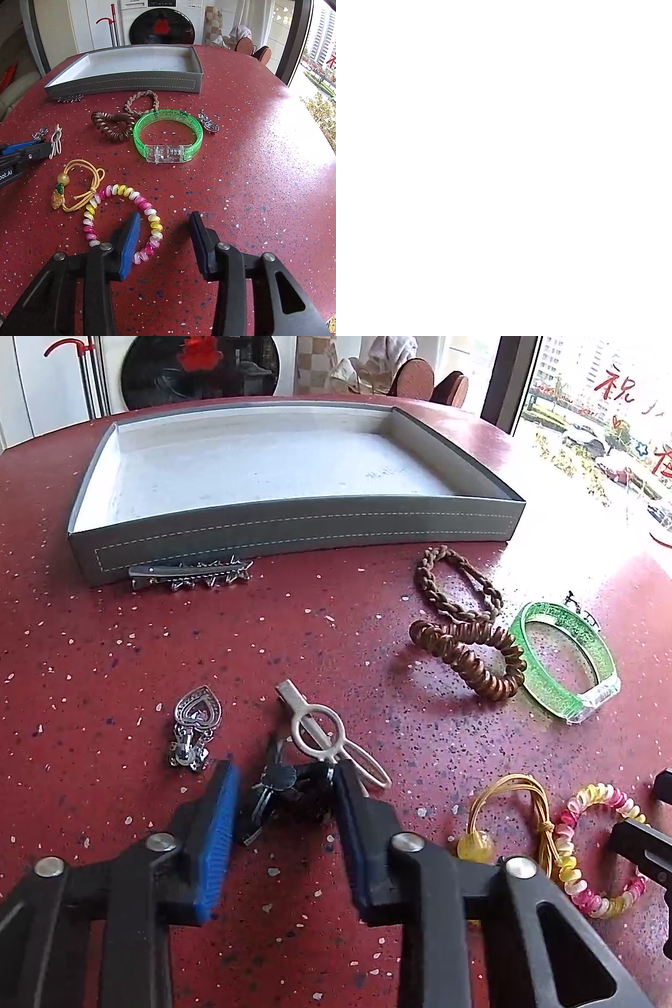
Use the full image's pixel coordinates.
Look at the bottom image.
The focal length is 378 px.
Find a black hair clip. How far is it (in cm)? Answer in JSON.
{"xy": [282, 788], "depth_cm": 11.2}
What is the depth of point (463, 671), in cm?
14.2
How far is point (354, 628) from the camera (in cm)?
17.4
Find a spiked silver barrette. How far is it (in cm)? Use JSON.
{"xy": [190, 574], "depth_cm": 18.1}
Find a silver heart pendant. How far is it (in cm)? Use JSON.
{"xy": [193, 724], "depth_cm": 13.4}
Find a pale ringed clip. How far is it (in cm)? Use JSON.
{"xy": [318, 730], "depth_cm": 13.6}
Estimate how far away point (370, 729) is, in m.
0.144
